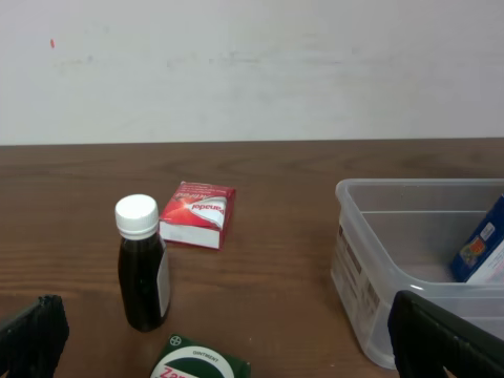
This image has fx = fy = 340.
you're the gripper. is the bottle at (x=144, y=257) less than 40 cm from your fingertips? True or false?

true

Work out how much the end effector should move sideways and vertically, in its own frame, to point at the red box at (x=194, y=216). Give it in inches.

It's 1.1 in left and 4.5 in down.

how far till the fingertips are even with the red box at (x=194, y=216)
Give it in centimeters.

24.5 cm or so.

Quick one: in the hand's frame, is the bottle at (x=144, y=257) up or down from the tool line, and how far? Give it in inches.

It's 3.2 in down in the gripper's frame.

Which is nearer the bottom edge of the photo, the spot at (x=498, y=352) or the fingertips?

The spot at (x=498, y=352) is nearer the bottom of the photo than the fingertips.

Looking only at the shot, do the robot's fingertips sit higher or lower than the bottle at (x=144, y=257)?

The robot's fingertips are lower in the shot.

